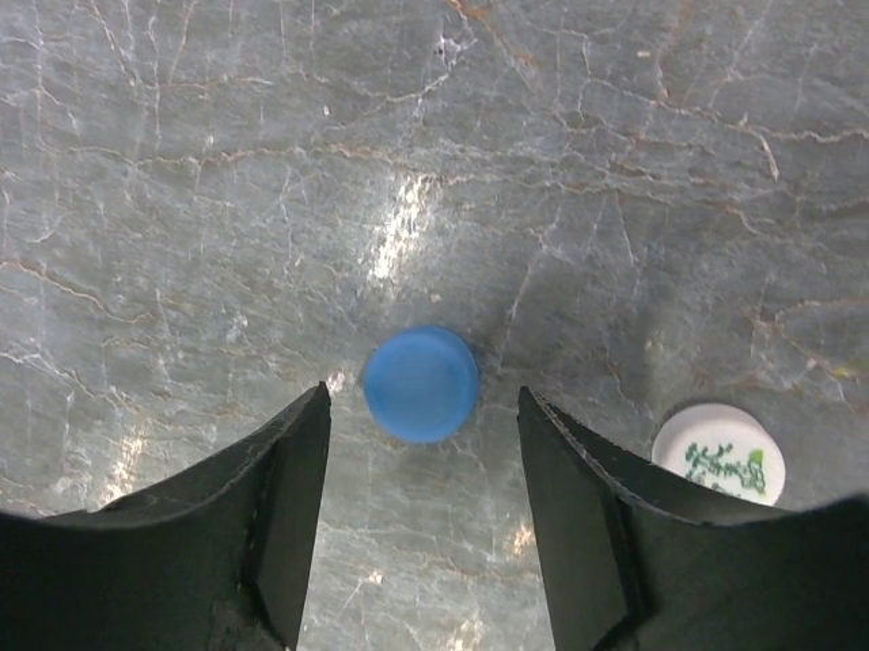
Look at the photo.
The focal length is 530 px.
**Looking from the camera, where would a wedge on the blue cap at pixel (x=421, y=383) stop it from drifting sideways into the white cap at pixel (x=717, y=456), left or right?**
right

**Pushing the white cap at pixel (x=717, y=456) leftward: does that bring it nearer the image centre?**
yes

